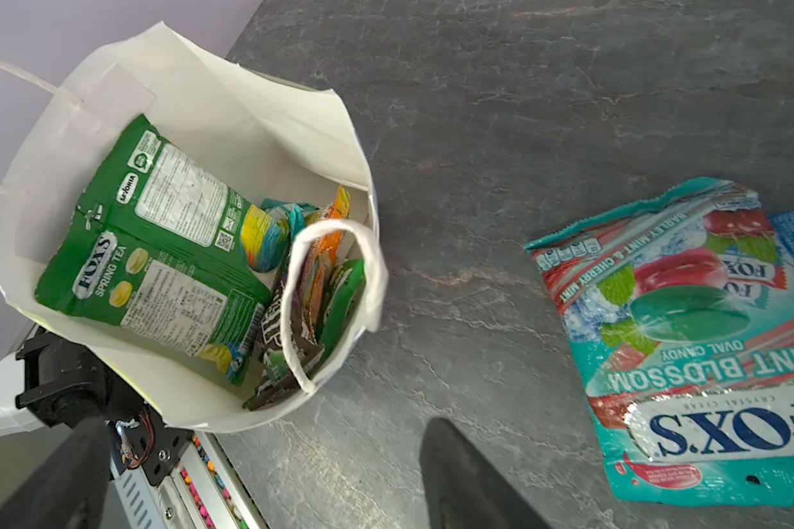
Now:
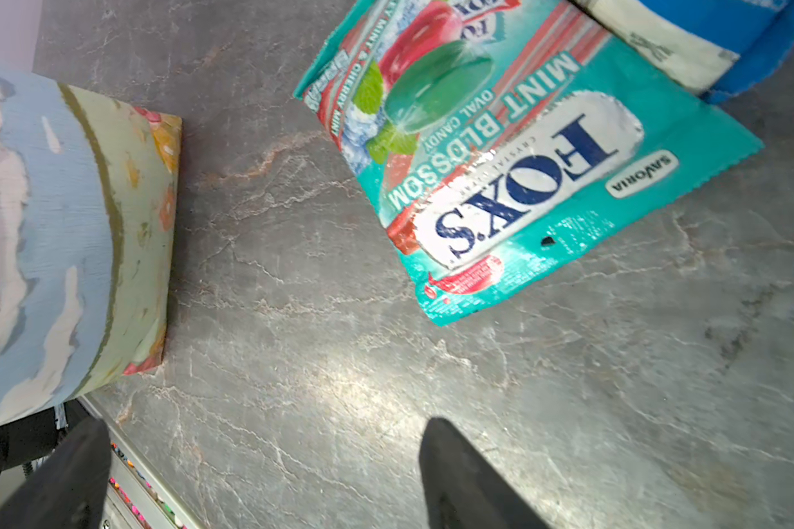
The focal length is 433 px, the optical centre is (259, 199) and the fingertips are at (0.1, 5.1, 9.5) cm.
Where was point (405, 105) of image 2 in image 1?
[652, 314]
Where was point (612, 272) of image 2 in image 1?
out of view
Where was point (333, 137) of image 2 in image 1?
[556, 299]
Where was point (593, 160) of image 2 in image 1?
out of view
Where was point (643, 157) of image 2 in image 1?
out of view
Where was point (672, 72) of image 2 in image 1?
out of view
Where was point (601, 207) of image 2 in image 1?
out of view
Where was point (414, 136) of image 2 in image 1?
[653, 342]
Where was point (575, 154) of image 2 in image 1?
out of view
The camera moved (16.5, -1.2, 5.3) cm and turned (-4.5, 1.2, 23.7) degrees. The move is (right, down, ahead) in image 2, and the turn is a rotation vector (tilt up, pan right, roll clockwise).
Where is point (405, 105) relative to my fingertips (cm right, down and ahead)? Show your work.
Match in image 1: (652, 314)
Lens distortion: small
Corrected for the turn = (652, 314) rotated by (4.5, -1.2, -23.7) degrees = (641, 117)
Parallax in x = 641 - 405 = 236 px
Pixels from centre = 641 - 259 = 382 px
Depth = (focal length × move right - pixels from centre × move ahead) / parallax = (433 × 16.5 - 382 × 5.3) / 236 = (7144.5 - 2024.6) / 236 = 5119.9 / 236 = 21.7 cm
Right of the camera ≈ 7.3 cm
Down from the camera ≈ -4.4 cm
Offset = (right, down, depth) - fingertips = (7.3, -4.4, 21.7) - (0.1, 5.1, 9.5) = (7.2, -9.5, 12.2) cm
Is that point where the fingertips would close? no
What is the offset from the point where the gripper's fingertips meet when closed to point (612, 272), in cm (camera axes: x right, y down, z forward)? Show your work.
Match in image 1: out of view, so can't triangulate
Depth by eye ≈ 18.6 cm
Right of the camera ≈ 15.1 cm
Down from the camera ≈ 2.9 cm
Offset = (right, down, depth) - fingertips = (15.1, 2.9, 18.6) - (0.1, 5.1, 9.5) = (15.0, -2.2, 9.1) cm
Is that point where the fingertips would close? no
